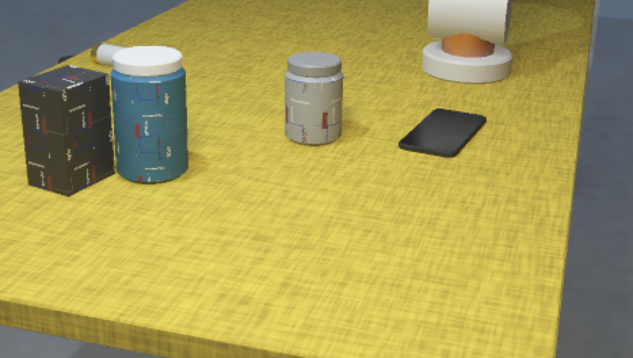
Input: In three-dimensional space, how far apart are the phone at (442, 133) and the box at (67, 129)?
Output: Roughly 18.8 in.
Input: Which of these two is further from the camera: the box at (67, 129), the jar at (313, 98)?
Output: The jar.
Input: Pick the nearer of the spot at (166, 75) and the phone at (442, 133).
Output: The spot at (166, 75).
